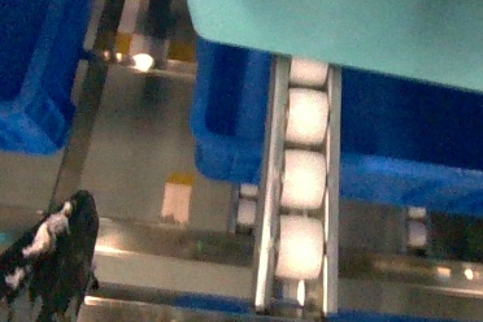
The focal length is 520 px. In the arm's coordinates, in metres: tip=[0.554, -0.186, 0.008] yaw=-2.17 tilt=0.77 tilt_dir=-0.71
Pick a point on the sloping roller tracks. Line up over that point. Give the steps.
Sloping roller tracks: pixel (301, 203)
Going straight down, the gripper lands at: (254, 209)
Error right in the picture ≈ 0.025 m
Error up in the picture ≈ 0.002 m
Picture right, in the arm's axes = (cos(yaw), sin(yaw)) = (cos(-2.17), sin(-2.17)) = (-0.564, -0.826)
Picture up, in the arm's axes = (-sin(yaw), cos(yaw)) = (0.826, -0.564)
Move = error right × picture right + error up × picture up = 0.025 × (-0.564, -0.826) + 0.002 × (0.826, -0.564) = (-0.012, -0.022) m
New position = tip + move = (0.554, -0.186) + (-0.012, -0.022) = (0.542, -0.208) m
Distance to move = √((-0.012)² + (-0.022)²) = 0.025 m
Lined up to begin with (within 0.02 m)? 0.025 ≥ 0.02, so no
